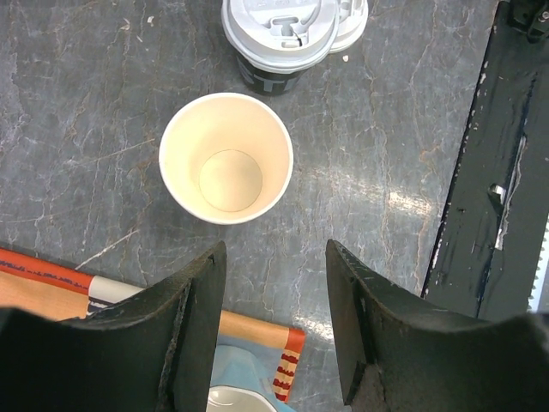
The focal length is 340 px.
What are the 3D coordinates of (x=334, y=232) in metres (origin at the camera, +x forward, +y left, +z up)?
(0.341, -0.055, -0.025)

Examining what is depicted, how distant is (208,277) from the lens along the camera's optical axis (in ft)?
0.368

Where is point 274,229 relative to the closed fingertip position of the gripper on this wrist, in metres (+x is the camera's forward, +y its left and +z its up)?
(0.185, 0.003, -0.004)

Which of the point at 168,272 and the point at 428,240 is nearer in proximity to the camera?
the point at 168,272

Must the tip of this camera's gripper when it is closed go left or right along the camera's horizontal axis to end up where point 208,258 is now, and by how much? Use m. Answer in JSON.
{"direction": "left", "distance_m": 0.024}

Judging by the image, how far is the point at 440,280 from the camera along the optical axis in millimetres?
350

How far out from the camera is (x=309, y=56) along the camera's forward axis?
0.819 feet

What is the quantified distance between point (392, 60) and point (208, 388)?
365 mm

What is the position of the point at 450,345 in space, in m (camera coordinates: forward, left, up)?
(0.044, -0.023, -0.018)

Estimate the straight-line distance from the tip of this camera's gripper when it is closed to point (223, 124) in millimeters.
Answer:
150

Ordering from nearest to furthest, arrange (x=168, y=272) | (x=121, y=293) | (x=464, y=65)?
1. (x=121, y=293)
2. (x=168, y=272)
3. (x=464, y=65)

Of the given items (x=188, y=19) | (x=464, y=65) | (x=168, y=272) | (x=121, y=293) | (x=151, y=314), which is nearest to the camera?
(x=151, y=314)

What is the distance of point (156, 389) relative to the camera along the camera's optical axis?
6.6 cm

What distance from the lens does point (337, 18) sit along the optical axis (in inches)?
10.02

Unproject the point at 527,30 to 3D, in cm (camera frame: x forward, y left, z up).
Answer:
(38.1, -28.3, 20.2)

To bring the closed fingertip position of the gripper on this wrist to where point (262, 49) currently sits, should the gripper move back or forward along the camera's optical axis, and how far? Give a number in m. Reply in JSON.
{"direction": "forward", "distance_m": 0.091}

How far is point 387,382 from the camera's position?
0.221ft

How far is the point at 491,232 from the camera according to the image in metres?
0.359

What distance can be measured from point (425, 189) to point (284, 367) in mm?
232

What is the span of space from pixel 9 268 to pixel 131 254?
0.098 meters

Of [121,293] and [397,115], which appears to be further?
[397,115]

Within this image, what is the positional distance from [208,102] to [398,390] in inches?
8.21

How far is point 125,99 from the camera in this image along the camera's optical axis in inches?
12.86

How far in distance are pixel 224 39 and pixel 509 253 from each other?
0.376 meters

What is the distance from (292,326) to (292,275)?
50 mm

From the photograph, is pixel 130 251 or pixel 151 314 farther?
pixel 130 251

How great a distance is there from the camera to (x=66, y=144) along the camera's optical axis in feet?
1.039
